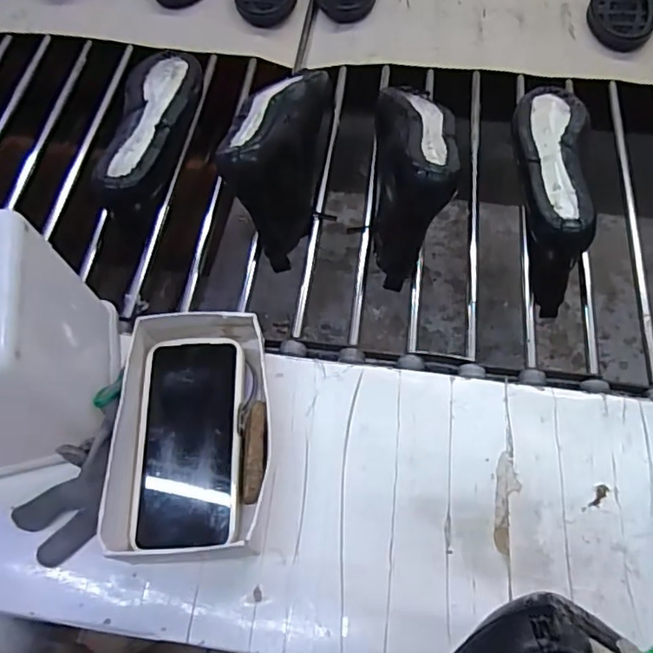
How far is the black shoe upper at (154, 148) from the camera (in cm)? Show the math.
Opposite edges: (177, 51), (117, 217)
Actual size ≈ 20.8 cm
Size in the image = sqrt((177 - 117)^2 + (217 - 51)^2) = 177 px
Focal length ≈ 580 px
Depth = focal length * actual size / size in the image = 580 * 20.8 / 177 = 68.2 cm
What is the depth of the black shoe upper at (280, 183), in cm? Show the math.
Opposite edges: (305, 69), (274, 272)
Actual size ≈ 22.6 cm
Size in the image = sqrt((305 - 274)^2 + (272 - 69)^2) = 205 px
Depth = focal length * actual size / size in the image = 580 * 22.6 / 205 = 63.9 cm
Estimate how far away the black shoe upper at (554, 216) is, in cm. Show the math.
Opposite edges: (538, 87), (555, 317)
Actual size ≈ 25.7 cm
Size in the image = sqrt((555 - 538)^2 + (317 - 87)^2) = 231 px
Depth = focal length * actual size / size in the image = 580 * 25.7 / 231 = 64.5 cm
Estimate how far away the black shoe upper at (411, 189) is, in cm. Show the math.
Opposite edges: (402, 88), (399, 292)
Actual size ≈ 21.8 cm
Size in the image = sqrt((402 - 399)^2 + (292 - 88)^2) = 204 px
Depth = focal length * actual size / size in the image = 580 * 21.8 / 204 = 62.0 cm
